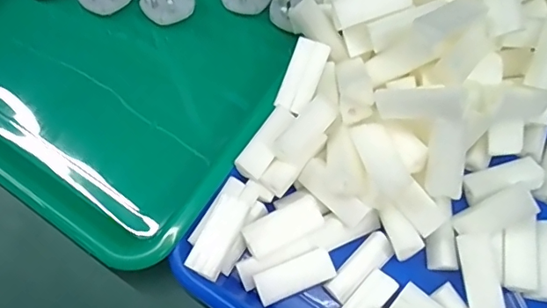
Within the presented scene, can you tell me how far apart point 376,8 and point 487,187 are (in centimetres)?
12.8

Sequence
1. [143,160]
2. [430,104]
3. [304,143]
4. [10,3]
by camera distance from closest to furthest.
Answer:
1. [430,104]
2. [304,143]
3. [10,3]
4. [143,160]

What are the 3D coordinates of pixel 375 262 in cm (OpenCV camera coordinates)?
(6.0, 6.3, 28.9)

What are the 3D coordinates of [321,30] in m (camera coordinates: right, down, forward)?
(0.029, -0.076, 0.304)

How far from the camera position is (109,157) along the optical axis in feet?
1.52

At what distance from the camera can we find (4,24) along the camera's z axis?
1.220 feet

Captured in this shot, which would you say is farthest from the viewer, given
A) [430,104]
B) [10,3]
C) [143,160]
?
[143,160]

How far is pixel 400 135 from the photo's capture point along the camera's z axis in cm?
28.6

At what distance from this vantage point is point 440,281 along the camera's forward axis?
29.0 centimetres

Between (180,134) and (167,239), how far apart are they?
0.699 feet

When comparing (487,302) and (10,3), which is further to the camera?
(10,3)

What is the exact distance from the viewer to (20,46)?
38.7 centimetres

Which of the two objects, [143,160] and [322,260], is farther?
[143,160]

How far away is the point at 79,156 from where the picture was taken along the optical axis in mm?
452

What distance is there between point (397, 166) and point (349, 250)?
61mm

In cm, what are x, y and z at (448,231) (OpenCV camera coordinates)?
(10.2, 4.5, 28.9)

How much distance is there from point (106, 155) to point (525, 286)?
1.172 ft

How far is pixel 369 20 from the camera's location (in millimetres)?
291

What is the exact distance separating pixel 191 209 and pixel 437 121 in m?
0.14

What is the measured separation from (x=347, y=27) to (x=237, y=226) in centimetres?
13.7

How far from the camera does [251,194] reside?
0.960 ft

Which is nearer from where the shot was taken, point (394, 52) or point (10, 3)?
point (394, 52)

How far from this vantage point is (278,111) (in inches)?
11.67
